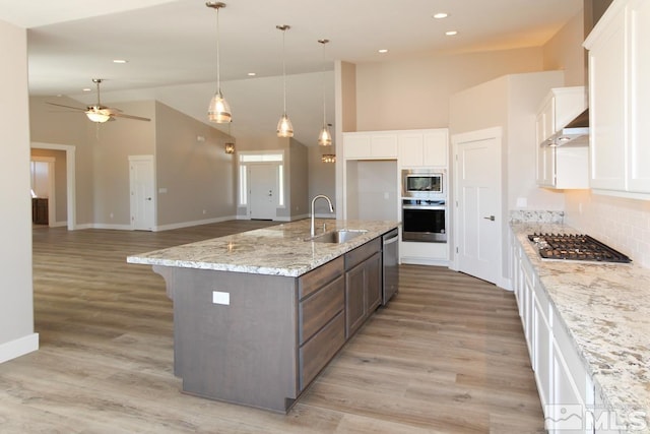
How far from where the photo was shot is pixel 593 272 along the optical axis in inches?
96.3

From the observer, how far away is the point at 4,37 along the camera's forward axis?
3.52m

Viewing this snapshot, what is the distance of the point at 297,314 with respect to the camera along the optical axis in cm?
264

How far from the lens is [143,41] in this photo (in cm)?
596

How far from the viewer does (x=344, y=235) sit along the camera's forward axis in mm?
4652

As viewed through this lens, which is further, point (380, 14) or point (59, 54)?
point (59, 54)

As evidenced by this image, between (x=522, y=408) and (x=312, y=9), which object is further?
(x=312, y=9)

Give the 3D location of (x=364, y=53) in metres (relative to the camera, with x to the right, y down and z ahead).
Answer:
(0.61, -2.57, 6.78)

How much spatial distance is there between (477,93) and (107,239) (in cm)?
909

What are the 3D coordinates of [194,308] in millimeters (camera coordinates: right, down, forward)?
(-864, 605, 2854)

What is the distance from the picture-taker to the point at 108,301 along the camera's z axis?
526 cm

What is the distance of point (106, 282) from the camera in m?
6.24

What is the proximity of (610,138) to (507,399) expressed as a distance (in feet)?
5.63

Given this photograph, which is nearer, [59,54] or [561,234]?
[561,234]

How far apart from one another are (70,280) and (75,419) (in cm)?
440

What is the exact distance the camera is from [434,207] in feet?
23.0

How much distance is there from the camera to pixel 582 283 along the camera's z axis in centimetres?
222

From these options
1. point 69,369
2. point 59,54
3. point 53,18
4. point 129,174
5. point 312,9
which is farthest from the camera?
point 129,174

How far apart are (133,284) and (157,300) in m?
1.06

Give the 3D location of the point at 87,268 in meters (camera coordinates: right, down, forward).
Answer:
(-3.94, 0.86, 7.17)

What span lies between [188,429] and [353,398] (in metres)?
1.04

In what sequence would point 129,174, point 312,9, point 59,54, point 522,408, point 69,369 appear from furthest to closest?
1. point 129,174
2. point 59,54
3. point 312,9
4. point 69,369
5. point 522,408

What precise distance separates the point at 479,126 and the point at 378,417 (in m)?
4.70
